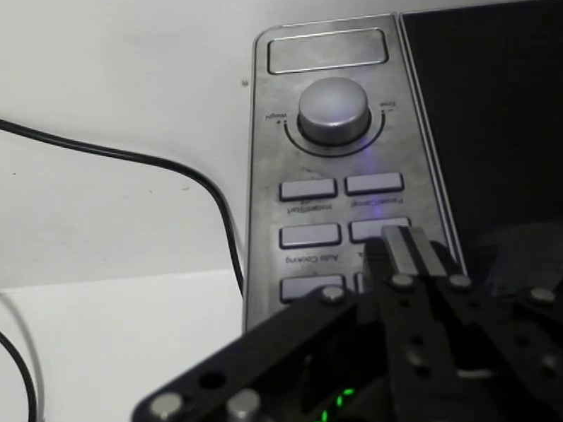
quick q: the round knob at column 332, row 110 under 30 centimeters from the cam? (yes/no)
yes
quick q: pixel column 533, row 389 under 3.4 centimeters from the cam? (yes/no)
no
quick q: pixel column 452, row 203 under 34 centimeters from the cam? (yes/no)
yes
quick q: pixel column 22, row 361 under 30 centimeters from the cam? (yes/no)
no
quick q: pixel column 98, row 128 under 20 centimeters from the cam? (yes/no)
no
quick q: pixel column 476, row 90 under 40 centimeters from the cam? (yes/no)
yes
